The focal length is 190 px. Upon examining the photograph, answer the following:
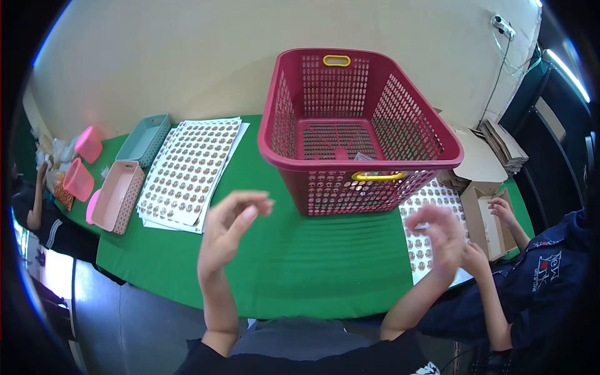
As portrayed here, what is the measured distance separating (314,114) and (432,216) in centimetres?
70.3

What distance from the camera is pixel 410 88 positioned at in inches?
18.94

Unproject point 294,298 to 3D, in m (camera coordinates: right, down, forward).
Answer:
(-0.029, 0.310, 0.440)

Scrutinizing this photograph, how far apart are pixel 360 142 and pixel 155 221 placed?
84.1cm

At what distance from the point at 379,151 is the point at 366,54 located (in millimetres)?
385

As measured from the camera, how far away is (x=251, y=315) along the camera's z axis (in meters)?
0.404

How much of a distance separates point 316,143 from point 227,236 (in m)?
0.591

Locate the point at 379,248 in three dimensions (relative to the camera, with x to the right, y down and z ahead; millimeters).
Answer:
(224, 201, 520)

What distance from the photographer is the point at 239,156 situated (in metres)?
0.693

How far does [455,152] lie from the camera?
31.8 cm

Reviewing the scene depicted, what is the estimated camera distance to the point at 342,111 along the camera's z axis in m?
0.790

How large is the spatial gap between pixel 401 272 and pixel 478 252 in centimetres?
24.9

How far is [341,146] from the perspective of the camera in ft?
2.349

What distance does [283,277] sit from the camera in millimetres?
467

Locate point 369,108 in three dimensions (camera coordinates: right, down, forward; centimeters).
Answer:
(27.7, -31.1, 74.7)

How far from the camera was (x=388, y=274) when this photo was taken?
480 mm

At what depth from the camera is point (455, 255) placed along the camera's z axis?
0.536ft
